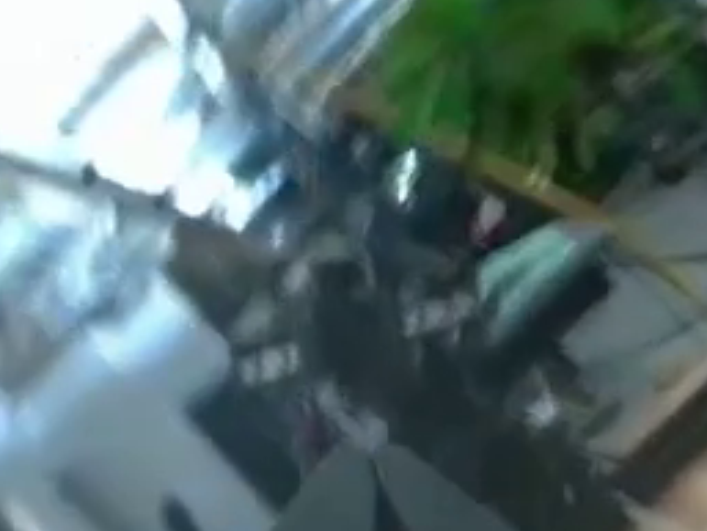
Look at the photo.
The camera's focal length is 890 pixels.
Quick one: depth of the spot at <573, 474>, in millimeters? The depth is 766 millimeters.
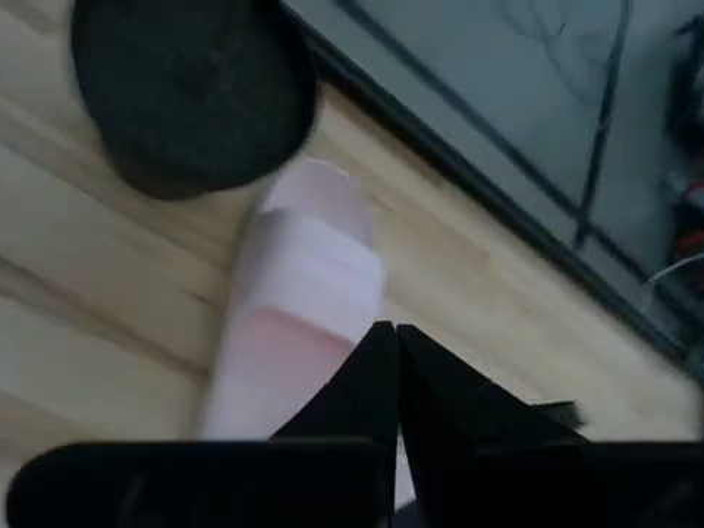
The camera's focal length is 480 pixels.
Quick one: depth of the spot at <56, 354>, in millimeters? The depth is 258 millimeters.
